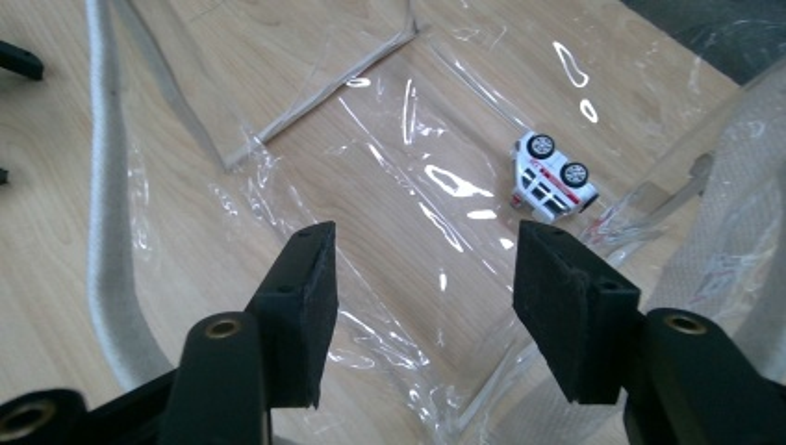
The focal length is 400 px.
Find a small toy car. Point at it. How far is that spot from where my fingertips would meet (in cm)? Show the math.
Where the fingertips would meet: at (424, 245), depth ≈ 11.2 cm
Small toy car: at (553, 186), depth ≈ 25.8 cm
Forward = object depth - fingertip depth = 25.8 - 11.2 = 14.6 cm
Right of the fingertips ≈ 9.4 cm
Down from the fingertips ≈ -3.0 cm
Straight-line distance = √(forward² + right² + down²) = √(14.6² + 9.4² + (-3.0)²) = 17.6 cm
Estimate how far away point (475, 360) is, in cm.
25.5
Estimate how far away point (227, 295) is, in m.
0.27
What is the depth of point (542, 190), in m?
0.26
